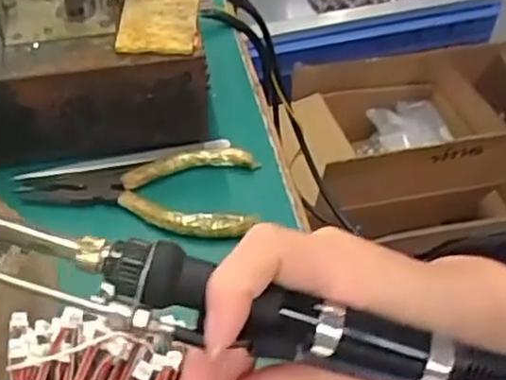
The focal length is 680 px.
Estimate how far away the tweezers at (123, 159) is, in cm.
39.6
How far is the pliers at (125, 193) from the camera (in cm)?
38.5
